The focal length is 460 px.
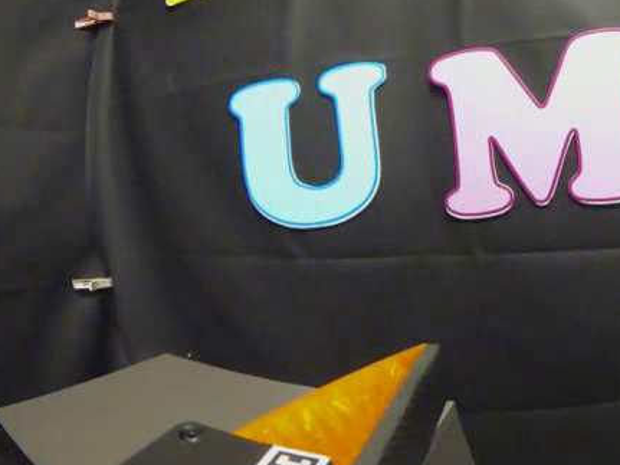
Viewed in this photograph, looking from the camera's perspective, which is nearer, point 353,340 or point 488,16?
point 488,16

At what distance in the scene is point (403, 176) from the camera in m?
0.68

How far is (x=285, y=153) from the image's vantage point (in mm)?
791

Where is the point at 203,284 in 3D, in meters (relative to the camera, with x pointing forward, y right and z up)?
(0.981, -0.244, -0.130)

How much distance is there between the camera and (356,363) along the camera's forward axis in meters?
0.81

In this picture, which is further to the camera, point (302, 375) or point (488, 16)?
point (302, 375)

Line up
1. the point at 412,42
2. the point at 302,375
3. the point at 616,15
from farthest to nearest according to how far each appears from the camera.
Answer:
the point at 302,375
the point at 412,42
the point at 616,15

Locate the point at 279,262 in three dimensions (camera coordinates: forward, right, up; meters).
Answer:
(0.843, -0.058, -0.062)

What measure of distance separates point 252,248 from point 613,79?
2.270ft

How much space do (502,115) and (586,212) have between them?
195 mm

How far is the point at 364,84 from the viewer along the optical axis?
2.263 ft

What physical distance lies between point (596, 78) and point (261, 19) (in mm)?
615

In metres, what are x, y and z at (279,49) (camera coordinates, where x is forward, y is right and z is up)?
(0.775, -0.079, 0.352)

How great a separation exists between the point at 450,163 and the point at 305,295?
37.6 cm

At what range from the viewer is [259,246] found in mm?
863

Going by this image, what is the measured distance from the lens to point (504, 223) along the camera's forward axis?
0.61 m

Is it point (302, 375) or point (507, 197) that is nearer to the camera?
point (507, 197)

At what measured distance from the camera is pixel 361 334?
2.564ft

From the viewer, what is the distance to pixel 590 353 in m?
0.58

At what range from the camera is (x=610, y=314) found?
54.9 centimetres

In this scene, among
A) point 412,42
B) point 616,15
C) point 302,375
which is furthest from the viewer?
point 302,375

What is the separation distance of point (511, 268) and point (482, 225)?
83 millimetres

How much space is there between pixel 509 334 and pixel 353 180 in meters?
0.36
